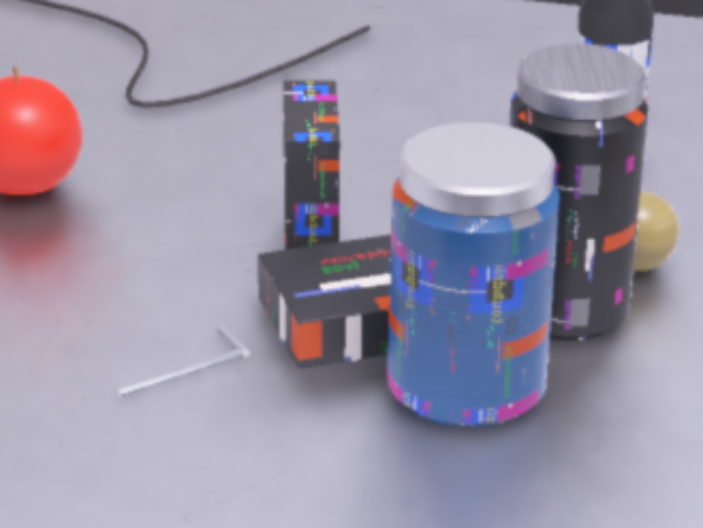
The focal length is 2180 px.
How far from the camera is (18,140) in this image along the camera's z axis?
1.219 m

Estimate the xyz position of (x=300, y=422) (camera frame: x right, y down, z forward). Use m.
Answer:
(-0.025, 0.077, 1.060)

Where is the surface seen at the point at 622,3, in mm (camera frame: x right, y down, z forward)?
(158, -152, 1273)

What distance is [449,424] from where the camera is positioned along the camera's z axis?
1.058m

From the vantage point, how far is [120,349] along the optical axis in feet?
3.661

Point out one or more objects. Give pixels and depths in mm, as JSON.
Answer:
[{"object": "box", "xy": [310, 163], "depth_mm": 1143}, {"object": "hex key", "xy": [191, 368], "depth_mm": 1096}]

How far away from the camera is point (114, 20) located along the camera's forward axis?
1468 millimetres

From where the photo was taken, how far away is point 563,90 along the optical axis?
106.1 cm

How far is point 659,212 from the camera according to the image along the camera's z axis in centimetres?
117.0

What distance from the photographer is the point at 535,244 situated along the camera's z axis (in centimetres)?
101.3

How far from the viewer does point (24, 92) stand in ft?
4.035
